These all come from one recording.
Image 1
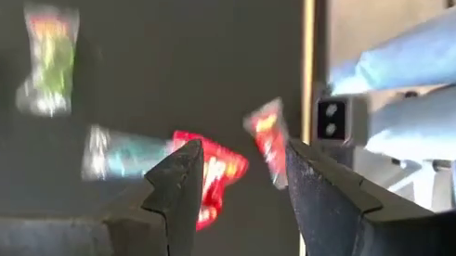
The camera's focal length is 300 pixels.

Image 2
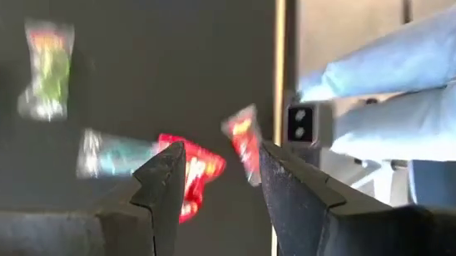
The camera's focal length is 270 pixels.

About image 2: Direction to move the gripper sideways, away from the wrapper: right.
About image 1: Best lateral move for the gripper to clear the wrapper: right.
